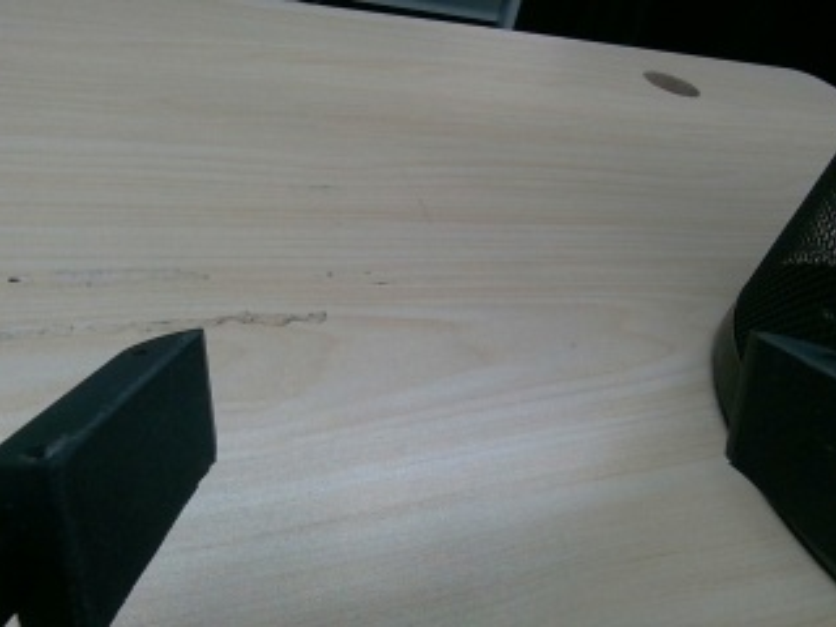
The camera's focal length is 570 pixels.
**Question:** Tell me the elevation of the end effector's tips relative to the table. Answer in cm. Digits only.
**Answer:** 6.2

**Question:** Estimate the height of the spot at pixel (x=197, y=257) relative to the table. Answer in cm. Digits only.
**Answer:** 0.0

